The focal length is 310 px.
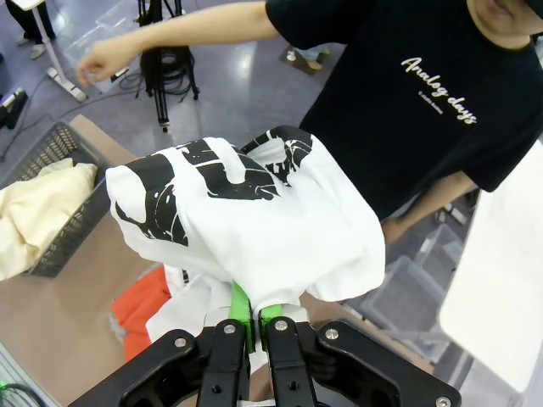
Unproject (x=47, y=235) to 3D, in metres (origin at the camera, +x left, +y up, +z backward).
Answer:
(0.449, -0.046, -0.501)

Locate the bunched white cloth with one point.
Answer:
(255, 220)

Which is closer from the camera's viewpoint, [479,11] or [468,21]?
[479,11]

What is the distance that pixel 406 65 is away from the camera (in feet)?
1.29

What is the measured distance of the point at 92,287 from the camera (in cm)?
59.4

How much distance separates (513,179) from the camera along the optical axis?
958mm

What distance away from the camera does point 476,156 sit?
0.43 meters

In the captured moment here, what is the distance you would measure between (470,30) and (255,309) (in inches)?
17.04

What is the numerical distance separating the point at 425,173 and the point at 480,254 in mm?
535

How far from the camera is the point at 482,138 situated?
390 millimetres

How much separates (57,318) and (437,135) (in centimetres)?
84.1

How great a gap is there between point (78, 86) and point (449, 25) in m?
2.17

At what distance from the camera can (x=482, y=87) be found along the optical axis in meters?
0.34

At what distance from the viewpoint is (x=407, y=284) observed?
5.442ft

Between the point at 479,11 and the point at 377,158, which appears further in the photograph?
the point at 377,158

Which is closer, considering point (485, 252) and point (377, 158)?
point (377, 158)

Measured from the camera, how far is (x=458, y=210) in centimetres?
192.9

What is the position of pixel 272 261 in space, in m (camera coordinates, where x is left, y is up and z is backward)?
(0.000, -0.021, -0.132)
